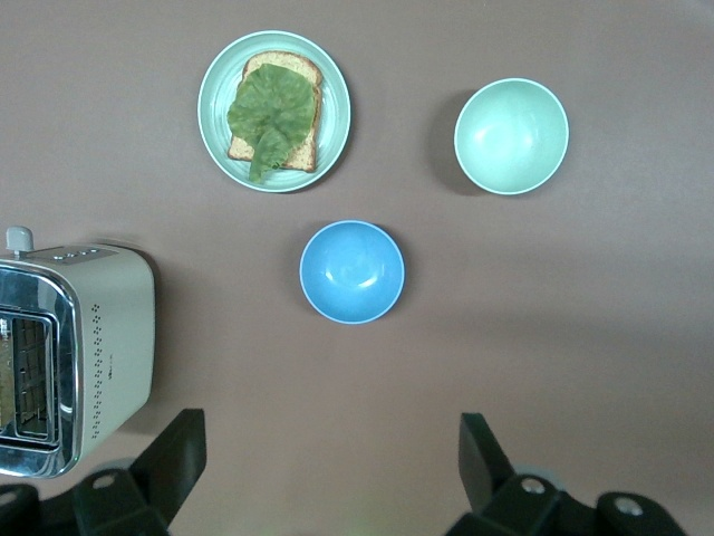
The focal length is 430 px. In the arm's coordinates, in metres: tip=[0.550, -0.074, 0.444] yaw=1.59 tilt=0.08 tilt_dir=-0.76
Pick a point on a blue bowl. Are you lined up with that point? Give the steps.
Blue bowl: at (351, 271)
Where the gripper would land: (370, 272)
Gap right in the image ~ -0.026 m
Gap up in the image ~ 0.001 m
Image right, in the arm's axes = (cos(yaw), sin(yaw)) = (cos(1.59), sin(1.59)) = (-0.019, 1.000)
Image up, in the arm's axes = (-sin(yaw), cos(yaw)) = (-1.000, -0.019)
Move = gap right * image right + gap up * image up = -0.026 * (-0.019, 1.000) + 0.001 * (-1.000, -0.019) = (-0.001, -0.026) m
Target = tip + move = (0.550, -0.074) + (-0.001, -0.026) = (0.549, -0.100) m
Length of the move = sqrt((-0.001)**2 + (-0.026)**2) = 0.026 m
Lined up (within 0.02 m)? 0.026 >= 0.02, so no
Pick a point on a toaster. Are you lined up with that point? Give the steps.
Toaster: at (74, 357)
Where the gripper would land: (370, 272)
Gap right in the image ~ -0.317 m
Gap up in the image ~ -0.066 m
Image right, in the arm's axes = (cos(yaw), sin(yaw)) = (cos(1.59), sin(1.59)) = (-0.019, 1.000)
Image up, in the arm's axes = (-sin(yaw), cos(yaw)) = (-1.000, -0.019)
Move = gap right * image right + gap up * image up = -0.317 * (-0.019, 1.000) + (-0.066) * (-1.000, -0.019) = (0.072, -0.316) m
Target = tip + move = (0.550, -0.074) + (0.072, -0.316) = (0.622, -0.390) m
Length of the move = sqrt(0.072**2 + (-0.316)**2) = 0.324 m
Lined up (within 0.02 m)? 0.324 >= 0.02, so no
